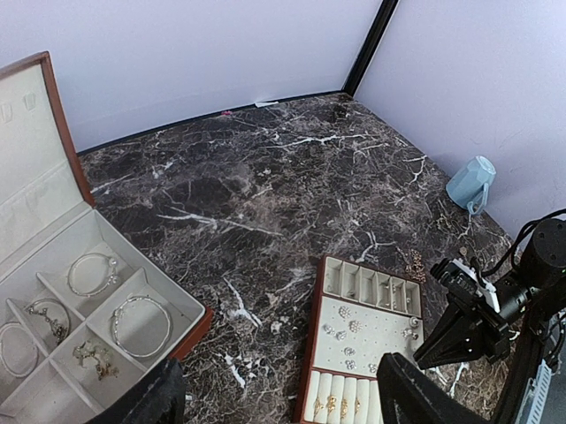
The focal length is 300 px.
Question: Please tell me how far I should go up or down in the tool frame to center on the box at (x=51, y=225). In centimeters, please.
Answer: 3.0 cm down

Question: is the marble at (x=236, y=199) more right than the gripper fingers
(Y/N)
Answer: N

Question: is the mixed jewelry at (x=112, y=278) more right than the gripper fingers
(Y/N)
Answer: N

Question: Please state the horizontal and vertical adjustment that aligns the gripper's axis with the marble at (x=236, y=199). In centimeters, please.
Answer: 6.1 cm to the left; 7.1 cm down

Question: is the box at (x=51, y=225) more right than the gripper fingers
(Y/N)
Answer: N

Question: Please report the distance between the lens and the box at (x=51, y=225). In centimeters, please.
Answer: 25.8 cm

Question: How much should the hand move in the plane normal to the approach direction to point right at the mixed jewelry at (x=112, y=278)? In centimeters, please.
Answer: 18.4 cm to the left; 10.0 cm down

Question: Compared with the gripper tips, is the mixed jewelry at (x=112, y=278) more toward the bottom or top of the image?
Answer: top

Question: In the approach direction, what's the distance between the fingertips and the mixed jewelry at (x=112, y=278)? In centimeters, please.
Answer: 18.0 cm

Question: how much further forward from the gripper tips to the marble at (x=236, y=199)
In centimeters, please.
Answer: 34.4 cm

